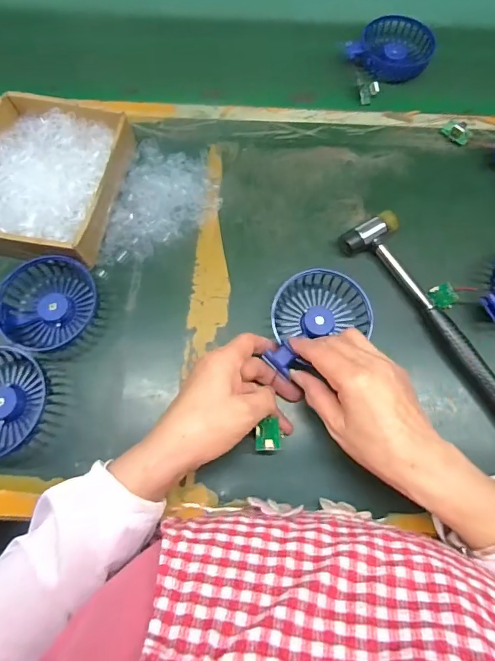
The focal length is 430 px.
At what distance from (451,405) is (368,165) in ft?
0.845

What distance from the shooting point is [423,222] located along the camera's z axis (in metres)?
0.443

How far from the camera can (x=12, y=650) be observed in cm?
30.4

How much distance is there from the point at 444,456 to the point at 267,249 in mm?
243

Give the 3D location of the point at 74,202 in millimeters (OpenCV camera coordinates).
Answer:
(-164, -124, 396)

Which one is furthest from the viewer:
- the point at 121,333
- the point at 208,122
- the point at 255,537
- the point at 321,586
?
the point at 208,122

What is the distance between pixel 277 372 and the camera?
39.0 cm

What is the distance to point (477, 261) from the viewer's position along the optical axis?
0.438m

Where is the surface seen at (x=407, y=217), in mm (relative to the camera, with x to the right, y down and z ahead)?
(171, -123, 443)

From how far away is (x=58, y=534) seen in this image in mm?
310

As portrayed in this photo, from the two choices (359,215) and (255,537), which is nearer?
(255,537)

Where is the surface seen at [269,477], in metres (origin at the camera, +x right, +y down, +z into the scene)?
(0.019, 0.119, 0.390)

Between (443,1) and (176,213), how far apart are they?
538mm

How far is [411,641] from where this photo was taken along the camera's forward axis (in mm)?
248

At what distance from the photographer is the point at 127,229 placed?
43.6 cm

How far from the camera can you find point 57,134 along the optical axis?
428 mm

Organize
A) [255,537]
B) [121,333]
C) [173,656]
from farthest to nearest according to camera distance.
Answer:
[121,333], [255,537], [173,656]

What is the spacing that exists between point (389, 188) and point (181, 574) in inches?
15.46

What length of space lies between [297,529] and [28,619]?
181mm

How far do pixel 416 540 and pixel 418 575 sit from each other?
0.108 ft

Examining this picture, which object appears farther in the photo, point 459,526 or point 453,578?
point 459,526

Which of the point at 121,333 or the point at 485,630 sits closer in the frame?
the point at 485,630

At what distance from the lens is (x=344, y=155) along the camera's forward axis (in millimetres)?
457
